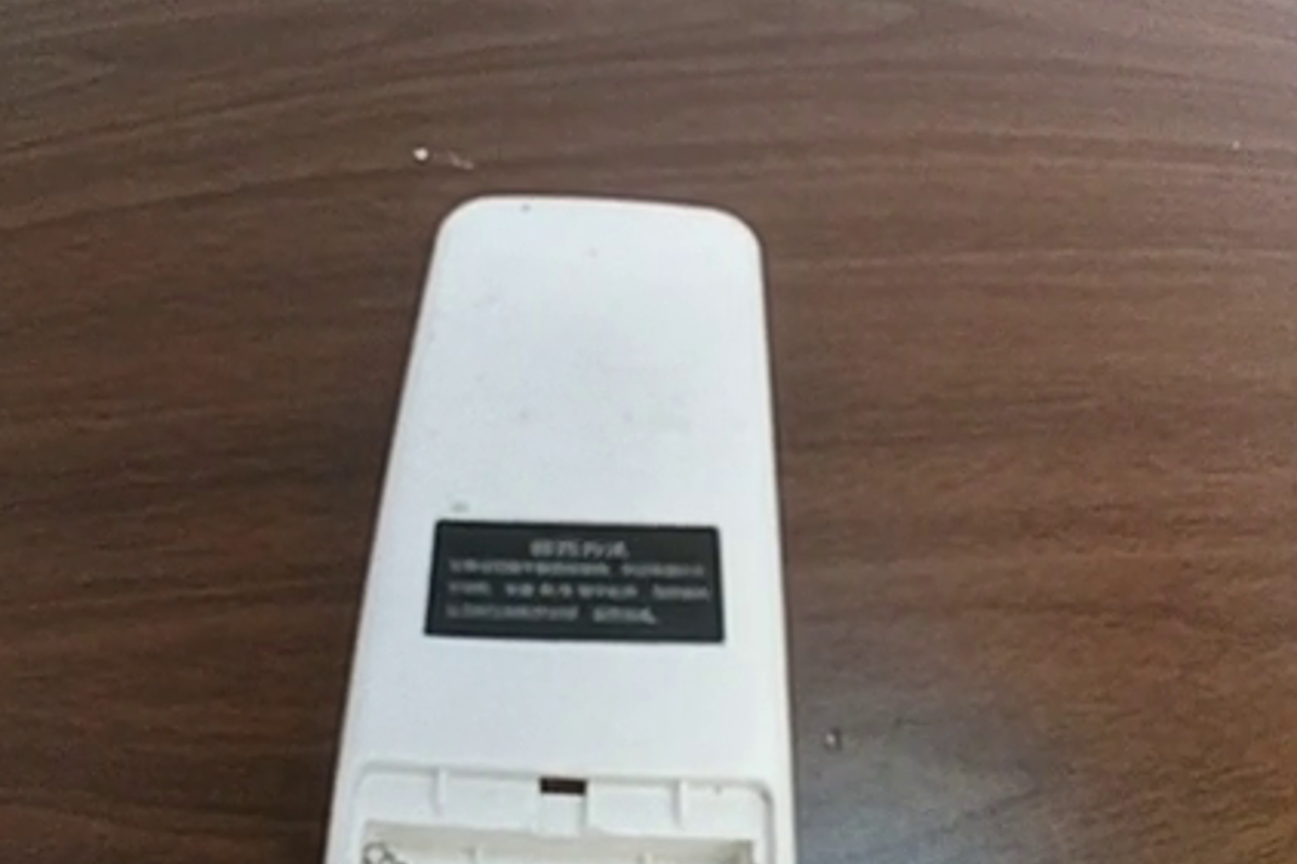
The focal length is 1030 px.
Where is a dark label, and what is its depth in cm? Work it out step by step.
Position in the image: (573, 582)
Edges: (432, 579), (721, 585)
Size in the image = sqrt((721 - 432)^2 + (585 - 579)^2) = 289 px
Physical size: about 3.6 cm
Depth = focal length * physical size / size in the image = 1030 * 3.6 / 289 = 12.8 cm
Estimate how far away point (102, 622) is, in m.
0.14
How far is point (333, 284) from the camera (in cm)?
17.6
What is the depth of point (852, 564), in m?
0.15
